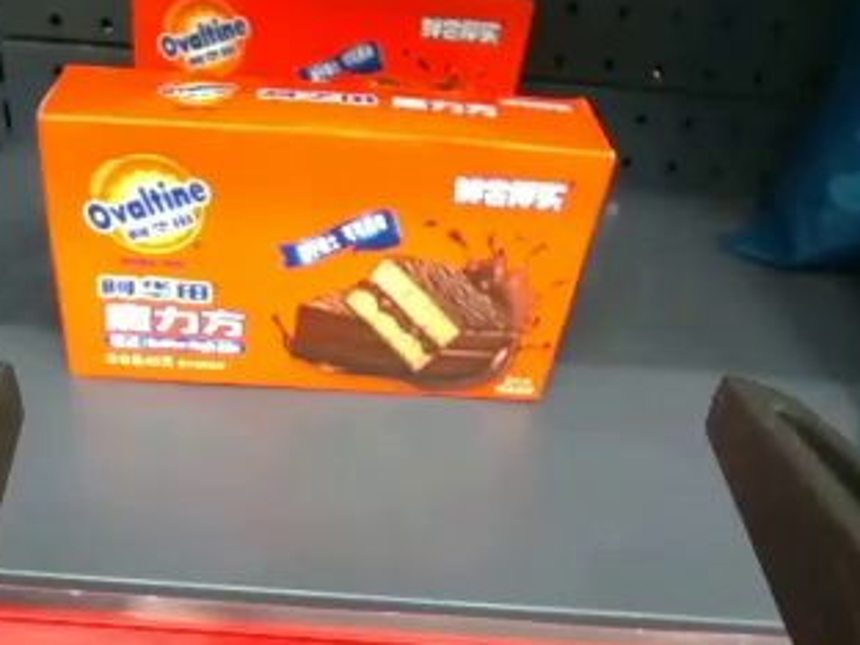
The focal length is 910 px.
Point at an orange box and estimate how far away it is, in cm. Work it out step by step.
Position in the image: (323, 232)
Edges: (52, 218), (585, 255)
Apparent size = √((585 − 52)² + (255 − 218)²) = 534 px
True size ≈ 17.9 cm
Depth = focal length × true size / apparent size = 910 × 17.9 / 534 = 30.5 cm
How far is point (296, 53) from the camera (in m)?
0.411
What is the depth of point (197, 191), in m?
0.286
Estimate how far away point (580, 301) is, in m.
0.414
